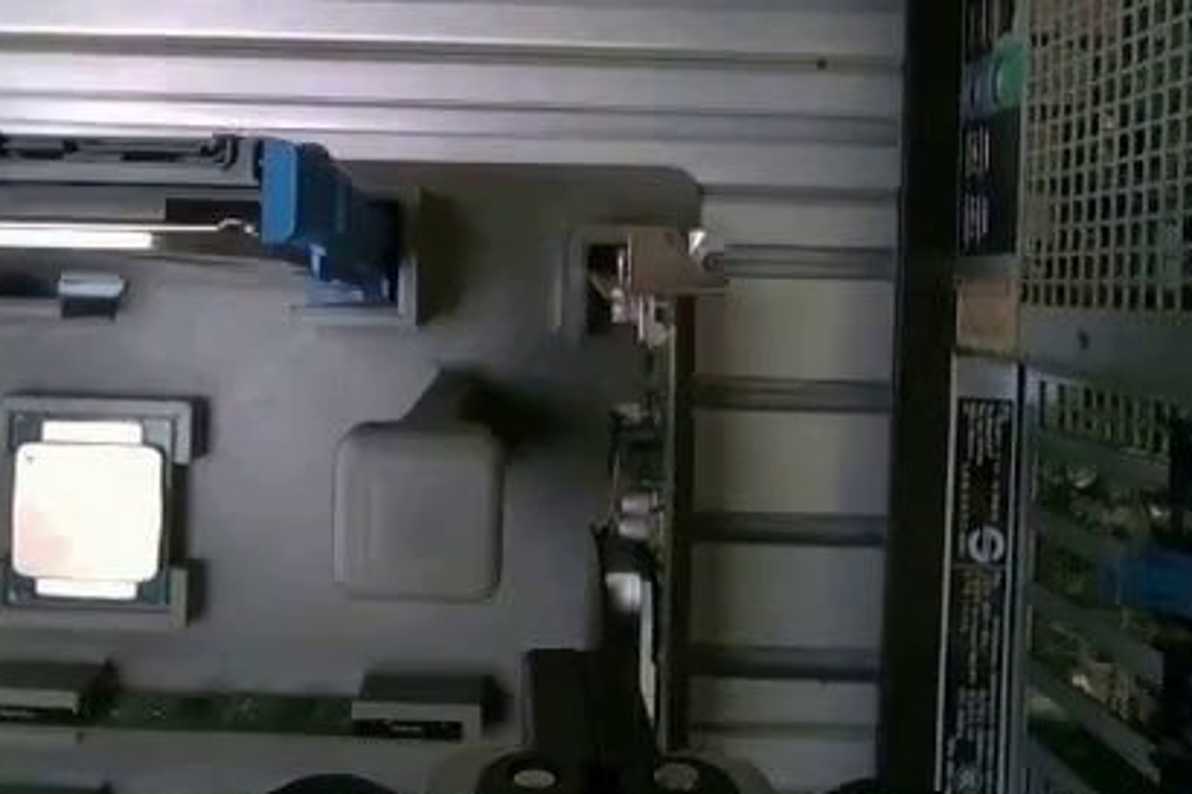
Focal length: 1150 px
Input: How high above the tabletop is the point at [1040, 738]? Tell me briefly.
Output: The point at [1040, 738] is 1.2 inches above the tabletop.
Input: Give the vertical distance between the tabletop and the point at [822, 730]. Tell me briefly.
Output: The point at [822, 730] is 0.0 inches above the tabletop.
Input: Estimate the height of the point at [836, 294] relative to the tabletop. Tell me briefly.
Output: Relative to the tabletop, the height of the point at [836, 294] is 0.0 inches.
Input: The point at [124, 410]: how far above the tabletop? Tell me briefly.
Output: Relative to the tabletop, the height of the point at [124, 410] is 0.7 inches.
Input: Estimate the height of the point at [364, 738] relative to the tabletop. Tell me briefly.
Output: Relative to the tabletop, the height of the point at [364, 738] is 1.3 inches.
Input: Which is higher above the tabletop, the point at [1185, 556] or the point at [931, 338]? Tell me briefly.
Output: Of the point at [1185, 556] and the point at [931, 338], the point at [1185, 556] is higher.
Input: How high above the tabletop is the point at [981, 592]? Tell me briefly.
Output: Relative to the tabletop, the height of the point at [981, 592] is 0.8 inches.
